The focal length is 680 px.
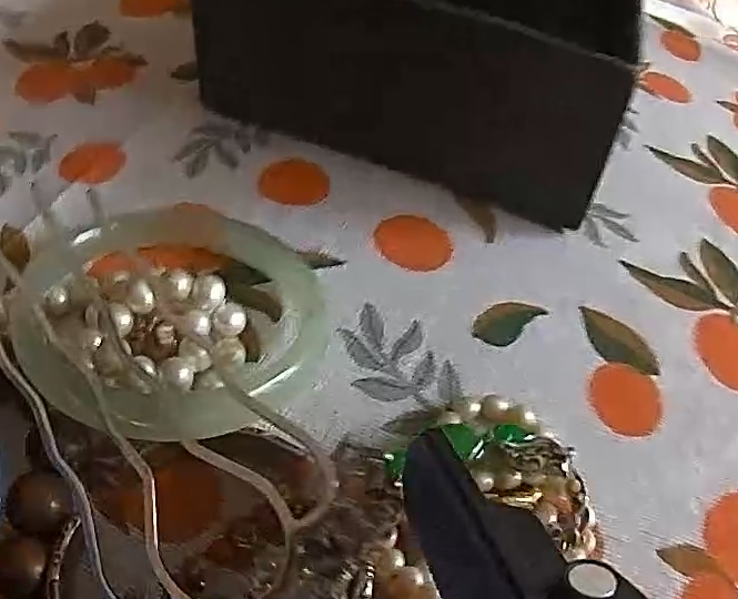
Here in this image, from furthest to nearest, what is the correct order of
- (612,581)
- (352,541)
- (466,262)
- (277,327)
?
(466,262) → (277,327) → (352,541) → (612,581)

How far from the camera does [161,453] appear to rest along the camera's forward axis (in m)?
0.137

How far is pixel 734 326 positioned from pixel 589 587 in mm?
132

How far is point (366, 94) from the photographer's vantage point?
18.6cm

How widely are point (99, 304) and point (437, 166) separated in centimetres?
10.2

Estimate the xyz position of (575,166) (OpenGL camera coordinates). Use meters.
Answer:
(0.057, 0.034, -0.177)

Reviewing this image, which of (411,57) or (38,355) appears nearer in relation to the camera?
(38,355)

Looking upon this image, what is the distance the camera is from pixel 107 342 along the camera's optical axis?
14.3cm

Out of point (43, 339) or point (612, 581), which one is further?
point (43, 339)

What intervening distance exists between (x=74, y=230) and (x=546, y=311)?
5.05 inches

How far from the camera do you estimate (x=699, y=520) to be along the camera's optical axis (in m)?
0.142

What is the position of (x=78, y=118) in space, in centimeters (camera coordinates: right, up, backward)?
(-9.4, 6.0, -20.4)

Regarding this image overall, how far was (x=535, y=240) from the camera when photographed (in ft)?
0.630

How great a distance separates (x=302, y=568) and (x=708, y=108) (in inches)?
9.63

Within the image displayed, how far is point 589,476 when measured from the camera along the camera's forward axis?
0.147 metres

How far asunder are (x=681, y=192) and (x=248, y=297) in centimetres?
15.2

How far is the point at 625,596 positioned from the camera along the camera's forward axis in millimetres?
77

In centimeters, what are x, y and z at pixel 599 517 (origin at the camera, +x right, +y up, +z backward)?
(5.3, -4.7, -14.1)

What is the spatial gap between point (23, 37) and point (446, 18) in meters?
0.180

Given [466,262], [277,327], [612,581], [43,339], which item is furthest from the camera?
[466,262]

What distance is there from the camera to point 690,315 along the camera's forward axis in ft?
0.595

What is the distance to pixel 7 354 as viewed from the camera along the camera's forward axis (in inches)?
5.48

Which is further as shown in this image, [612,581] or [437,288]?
[437,288]
